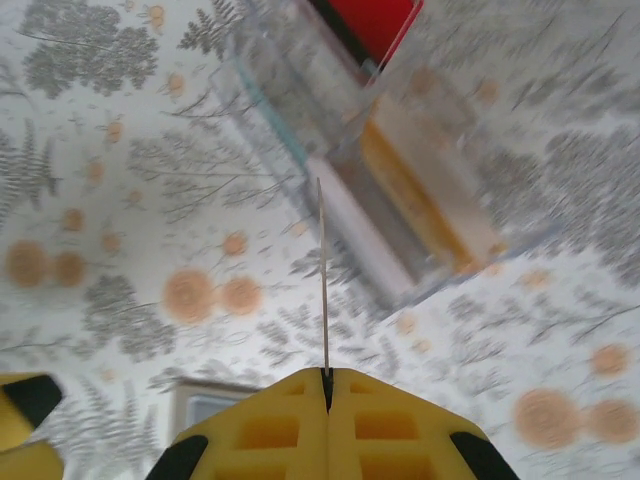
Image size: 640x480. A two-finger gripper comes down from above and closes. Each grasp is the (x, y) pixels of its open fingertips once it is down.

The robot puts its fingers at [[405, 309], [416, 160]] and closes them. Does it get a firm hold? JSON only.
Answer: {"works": false, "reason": "finger_hits_object"}

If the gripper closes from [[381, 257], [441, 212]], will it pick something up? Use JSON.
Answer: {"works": false, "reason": "too_narrow"}

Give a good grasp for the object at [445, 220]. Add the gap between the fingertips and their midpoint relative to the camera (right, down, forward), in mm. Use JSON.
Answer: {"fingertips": [[333, 245], [457, 159]], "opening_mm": 77, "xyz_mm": [37, -19, 202]}

